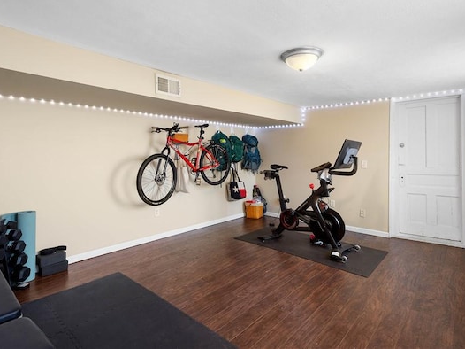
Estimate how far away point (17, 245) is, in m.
2.682
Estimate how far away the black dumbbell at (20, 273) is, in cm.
265.2
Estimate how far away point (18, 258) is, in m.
2.676
